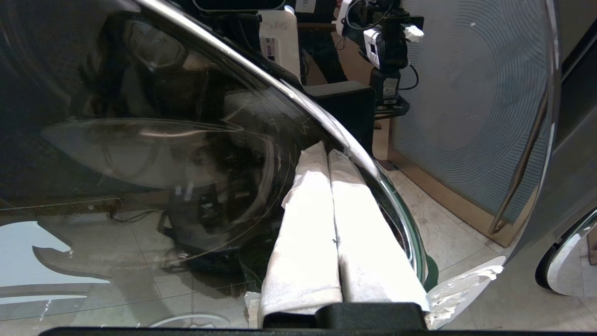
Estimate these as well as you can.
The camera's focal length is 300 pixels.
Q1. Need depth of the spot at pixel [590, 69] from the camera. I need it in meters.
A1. 0.208 m.

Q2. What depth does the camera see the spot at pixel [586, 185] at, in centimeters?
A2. 27.6 cm.

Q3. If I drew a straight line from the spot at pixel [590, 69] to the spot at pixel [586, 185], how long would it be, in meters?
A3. 0.125 m.

